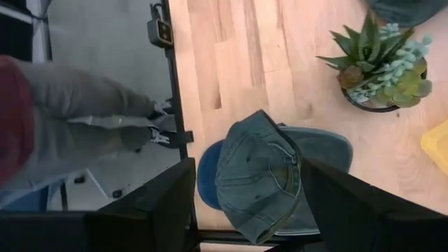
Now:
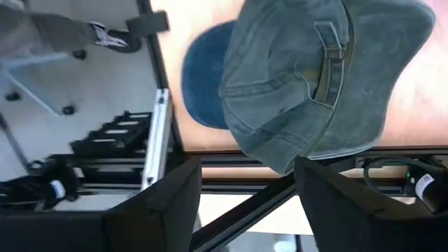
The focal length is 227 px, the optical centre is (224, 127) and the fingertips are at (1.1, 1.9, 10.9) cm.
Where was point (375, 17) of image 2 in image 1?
[310, 139]
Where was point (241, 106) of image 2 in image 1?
[229, 192]
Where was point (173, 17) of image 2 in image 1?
[196, 135]
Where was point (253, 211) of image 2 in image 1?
out of view
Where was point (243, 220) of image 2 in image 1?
out of view
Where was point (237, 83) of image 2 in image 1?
[226, 177]
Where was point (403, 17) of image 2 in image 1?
[327, 140]
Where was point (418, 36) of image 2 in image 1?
[344, 150]
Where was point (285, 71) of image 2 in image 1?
[262, 170]
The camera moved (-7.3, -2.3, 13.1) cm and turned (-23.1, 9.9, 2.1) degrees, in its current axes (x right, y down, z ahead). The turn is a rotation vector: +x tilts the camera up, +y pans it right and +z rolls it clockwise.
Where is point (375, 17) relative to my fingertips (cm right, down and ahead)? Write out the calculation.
Same point in image 1: (310, 139)
Lens distortion: small
Corrected for the turn = (310, 139) rotated by (23.1, -9.9, -2.1) degrees = (270, 43)
Disparity in x = 270 - 375 = -105 px
Pixels from centre = 270 - 224 = 46 px
Depth = (focal length · move right - pixels from centre · move ahead) / disparity = (227 · (-7.3) - 46 · 13.1) / (-105) = (-1657.1 - 602.6) / (-105) = -2259.7 / (-105) = 21.5 cm
Right of the camera ≈ 14.5 cm
Down from the camera ≈ -10.6 cm
Offset = (right, down, depth) - fingertips = (14.5, -10.6, 21.5) - (1.1, 1.9, 10.9) = (13.4, -12.5, 10.6) cm
Between the fingers? no
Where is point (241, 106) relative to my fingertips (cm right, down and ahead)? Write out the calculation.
Same point in image 1: (229, 192)
Lens distortion: small
Corrected for the turn = (229, 192) rotated by (23.1, -9.9, -2.1) degrees = (190, 99)
Disparity in x = 190 - 241 = -51 px
Pixels from centre = 190 - 224 = -34 px
Depth = (focal length · move right - pixels from centre · move ahead) / disparity = (227 · (-7.3) - (-34) · 13.1) / (-51) = (-1657.1 - (-445.4)) / (-51) = -1211.7 / (-51) = 23.8 cm
Right of the camera = (x - centre x) · depth / focal length = (241 - 224) · 23.8 / 227 = 1.8 cm
Down from the camera = (y - centre y) · depth / focal length = (106 - 127) · 23.8 / 227 = -2.2 cm
Offset = (right, down, depth) - fingertips = (1.8, -2.2, 23.8) - (1.1, 1.9, 10.9) = (0.7, -4.1, 12.9) cm
Between the fingers? no
